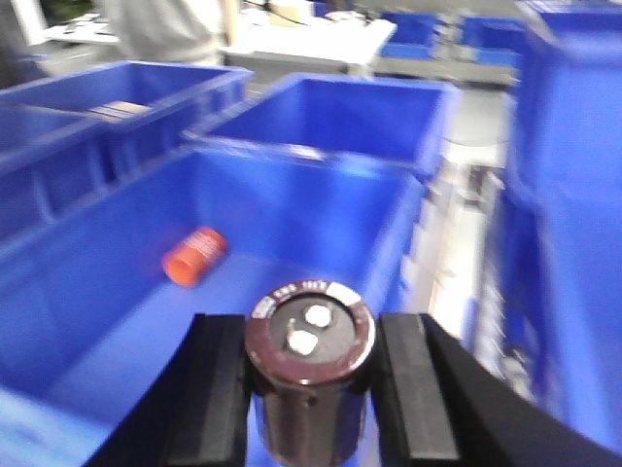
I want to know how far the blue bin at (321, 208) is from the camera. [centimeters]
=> 63.1cm from the camera.
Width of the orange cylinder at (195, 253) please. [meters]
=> Just about 0.052m.
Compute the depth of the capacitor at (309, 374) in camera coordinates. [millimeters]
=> Its depth is about 90mm.
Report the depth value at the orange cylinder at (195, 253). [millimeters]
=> 627mm from the camera.
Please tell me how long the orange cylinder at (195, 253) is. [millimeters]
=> 94mm, roughly.
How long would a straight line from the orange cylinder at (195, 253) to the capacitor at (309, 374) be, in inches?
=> 21.9in or so.
